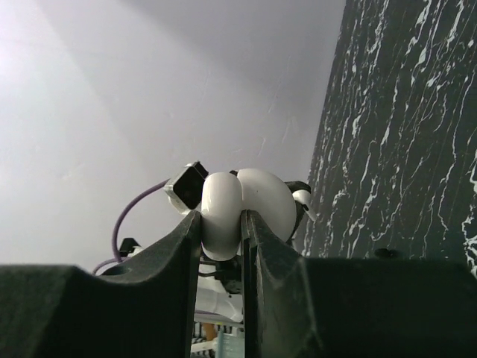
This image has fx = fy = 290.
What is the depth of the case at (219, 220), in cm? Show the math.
Real span ≈ 4.3 cm
Edges: (216, 259), (224, 172)
Apparent span = √((224 - 216)² + (259 - 172)²) = 87 px
Depth = focal length · real span / apparent span = 290 · 4.3 / 87 = 14.3 cm
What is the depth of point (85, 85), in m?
0.811
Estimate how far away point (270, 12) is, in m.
0.755
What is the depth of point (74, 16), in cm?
77.1
